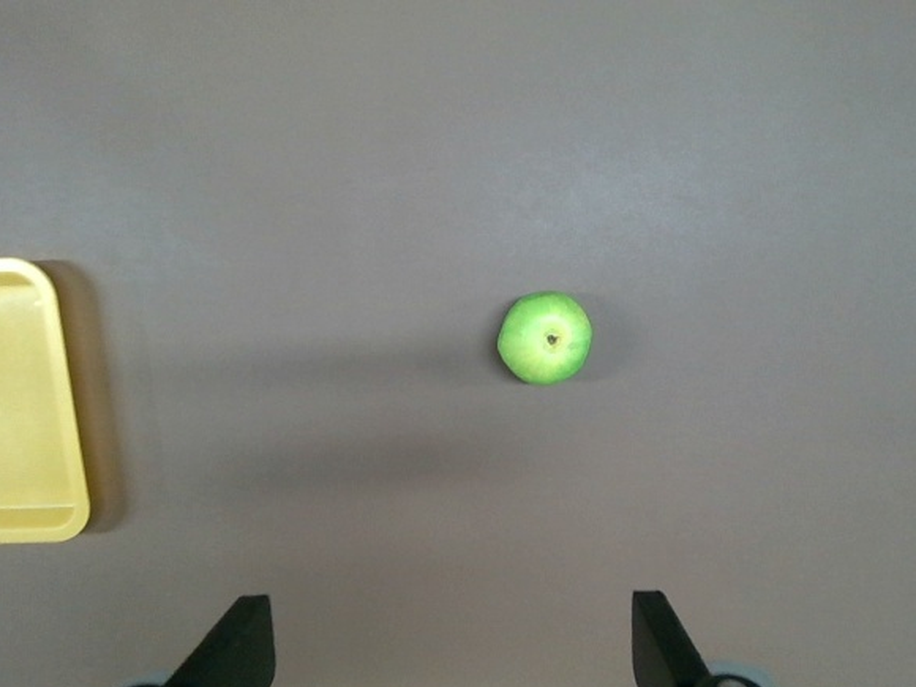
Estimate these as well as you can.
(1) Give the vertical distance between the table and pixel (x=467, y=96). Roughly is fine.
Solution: 0 cm
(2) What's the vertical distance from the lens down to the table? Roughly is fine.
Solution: 55 cm
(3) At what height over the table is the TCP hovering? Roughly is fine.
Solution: 40 cm
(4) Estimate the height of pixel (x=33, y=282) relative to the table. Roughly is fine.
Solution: 3 cm
